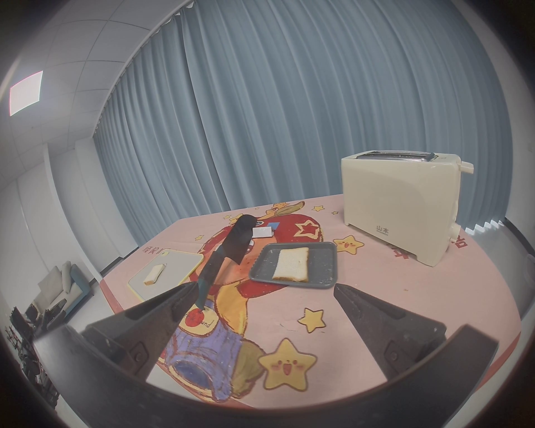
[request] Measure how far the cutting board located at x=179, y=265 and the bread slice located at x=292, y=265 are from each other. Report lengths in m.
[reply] 0.324 m.
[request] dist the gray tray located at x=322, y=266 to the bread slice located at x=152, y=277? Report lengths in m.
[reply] 0.432 m.
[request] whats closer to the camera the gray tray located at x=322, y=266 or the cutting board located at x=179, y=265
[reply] The gray tray.
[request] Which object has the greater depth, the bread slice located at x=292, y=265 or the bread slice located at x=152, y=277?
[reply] The bread slice located at x=152, y=277.
